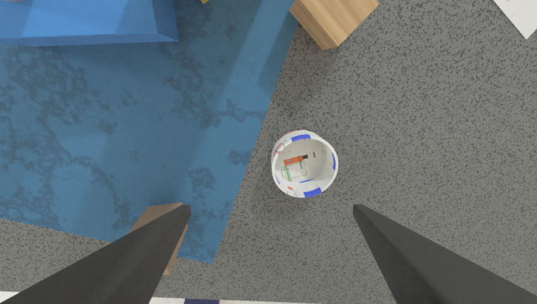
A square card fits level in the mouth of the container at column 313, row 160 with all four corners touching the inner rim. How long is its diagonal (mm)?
50 mm
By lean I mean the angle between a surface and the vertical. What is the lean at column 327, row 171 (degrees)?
4°
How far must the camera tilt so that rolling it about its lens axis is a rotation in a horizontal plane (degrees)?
20°
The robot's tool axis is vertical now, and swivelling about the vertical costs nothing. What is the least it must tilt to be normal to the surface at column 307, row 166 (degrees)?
0°
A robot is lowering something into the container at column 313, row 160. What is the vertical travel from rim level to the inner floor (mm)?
21 mm
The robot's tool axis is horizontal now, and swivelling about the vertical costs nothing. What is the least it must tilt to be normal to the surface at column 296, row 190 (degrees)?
3°
